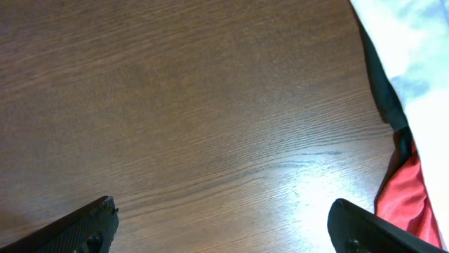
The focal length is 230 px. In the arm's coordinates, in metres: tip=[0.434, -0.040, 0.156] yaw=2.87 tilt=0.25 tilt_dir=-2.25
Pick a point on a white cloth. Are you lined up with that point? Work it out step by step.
White cloth: pixel (421, 57)
Going straight down, the gripper lands at: (208, 127)
Gap right in the picture ≈ 0.215 m
Gap up in the picture ≈ 0.077 m
Picture right, in the arm's axes = (cos(yaw), sin(yaw)) = (cos(2.87), sin(2.87)) = (-0.963, 0.268)
Picture up, in the arm's axes = (-sin(yaw), cos(yaw)) = (-0.268, -0.963)
Move = gap right × picture right + gap up × picture up = 0.215 × (-0.963, 0.268) + 0.077 × (-0.268, -0.963) = (-0.228, -0.017) m
Goal = tip + move = (0.434, -0.040) + (-0.228, -0.017) = (0.206, -0.057) m
Distance to move = √((-0.228)² + (-0.017)²) = 0.229 m
Lined up (within 0.02 m)? 0.229 ≥ 0.02, so no
